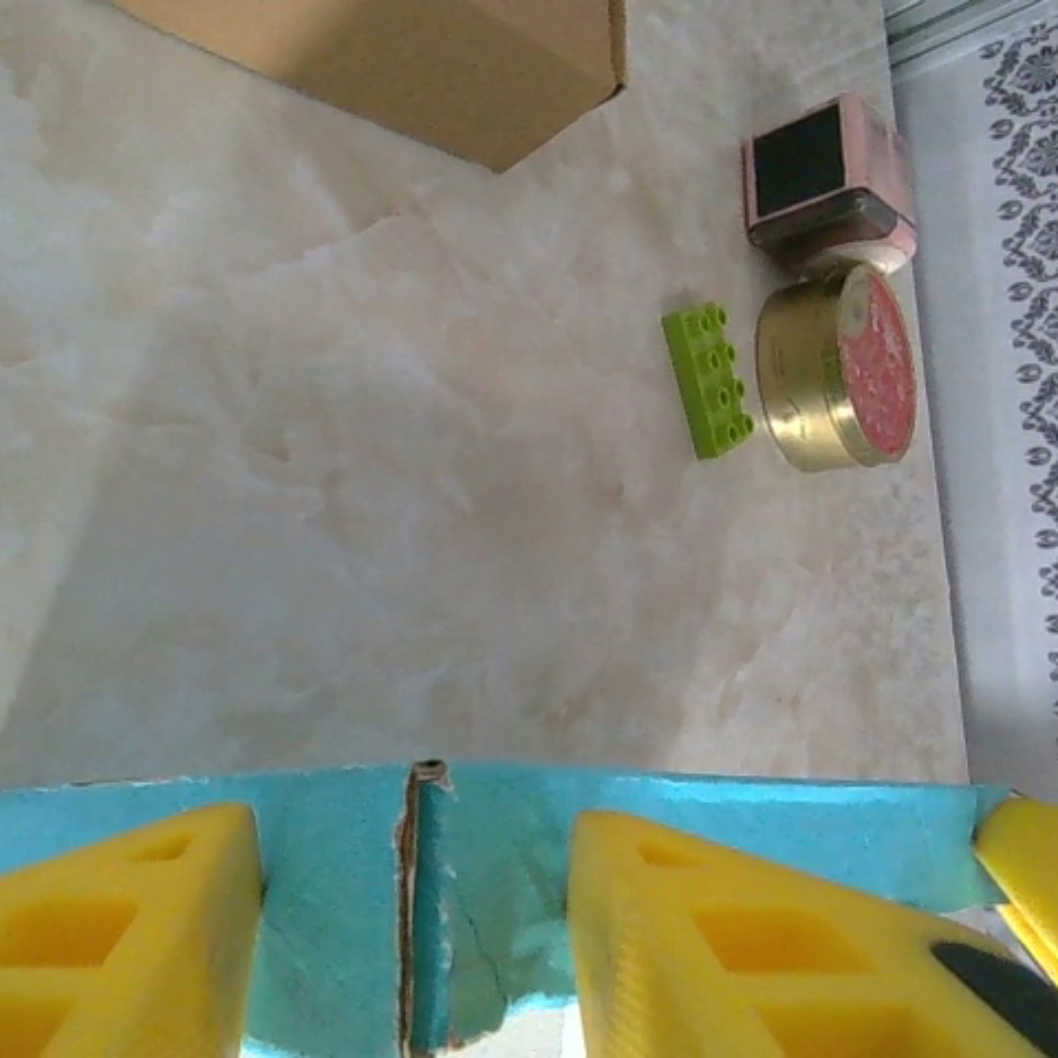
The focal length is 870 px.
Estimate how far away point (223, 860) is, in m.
0.079
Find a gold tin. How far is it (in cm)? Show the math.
Pixel: (834, 342)
Opposite edges: (817, 279), (855, 465)
Size in the image = sqrt((855 - 817)^2 + (465 - 279)^2) = 190 px
Actual size ≈ 9.0 cm
Depth = focal length * actual size / size in the image = 870 * 9.0 / 190 = 41.2 cm
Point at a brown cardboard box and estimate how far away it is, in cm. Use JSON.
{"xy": [477, 78], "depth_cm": 24.7}
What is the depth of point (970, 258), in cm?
63.6
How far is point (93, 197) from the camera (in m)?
0.200
